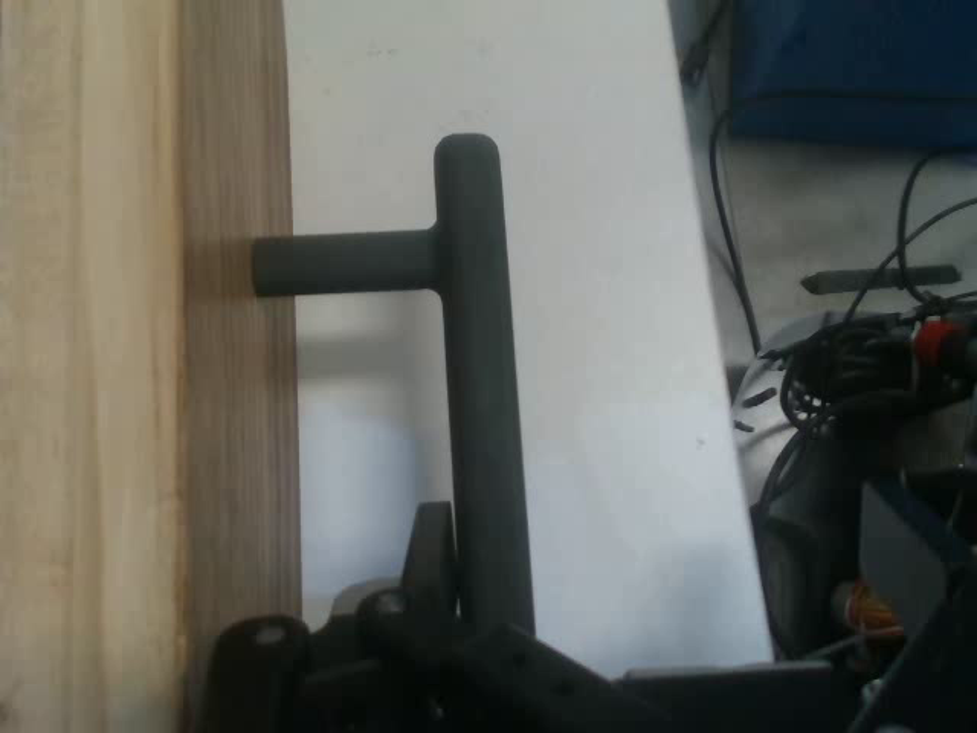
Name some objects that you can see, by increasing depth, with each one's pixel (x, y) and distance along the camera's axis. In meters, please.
- black cable: [786, 388], 0.681 m
- blue box: [898, 48], 0.728 m
- black cable: [692, 69], 0.882 m

